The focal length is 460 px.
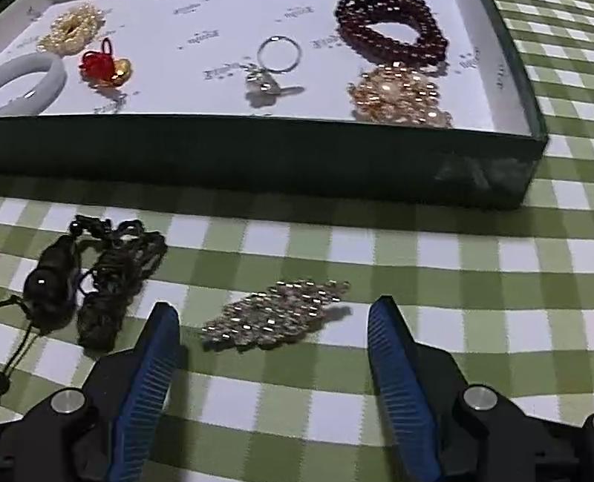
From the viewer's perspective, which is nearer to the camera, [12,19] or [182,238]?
[182,238]

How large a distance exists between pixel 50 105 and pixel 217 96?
0.313ft

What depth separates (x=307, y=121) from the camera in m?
0.131

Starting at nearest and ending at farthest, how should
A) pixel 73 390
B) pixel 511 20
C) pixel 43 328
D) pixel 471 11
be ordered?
pixel 73 390
pixel 43 328
pixel 471 11
pixel 511 20

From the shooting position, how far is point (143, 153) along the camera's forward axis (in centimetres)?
15.3

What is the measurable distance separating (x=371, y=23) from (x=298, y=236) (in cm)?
14.9

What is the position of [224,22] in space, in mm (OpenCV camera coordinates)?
(-42, -128, 244)

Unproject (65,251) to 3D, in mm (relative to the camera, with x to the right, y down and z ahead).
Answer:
(-78, 5, 140)

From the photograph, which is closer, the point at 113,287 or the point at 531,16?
the point at 113,287

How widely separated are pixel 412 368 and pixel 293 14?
0.223m

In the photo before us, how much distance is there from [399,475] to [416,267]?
0.065 m

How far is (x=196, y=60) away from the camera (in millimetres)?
220

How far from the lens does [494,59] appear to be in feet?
0.582

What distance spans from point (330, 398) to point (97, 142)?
118 millimetres

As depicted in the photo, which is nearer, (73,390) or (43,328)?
(73,390)

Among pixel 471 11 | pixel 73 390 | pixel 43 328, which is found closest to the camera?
pixel 73 390

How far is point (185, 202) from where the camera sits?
163mm

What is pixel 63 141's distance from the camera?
0.503 feet

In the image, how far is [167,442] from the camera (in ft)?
0.368

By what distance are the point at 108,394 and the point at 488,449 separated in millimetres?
72

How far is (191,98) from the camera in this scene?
20.0 cm

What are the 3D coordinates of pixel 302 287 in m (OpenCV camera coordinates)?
(0.002, 0.014, 0.139)

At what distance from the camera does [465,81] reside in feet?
0.639
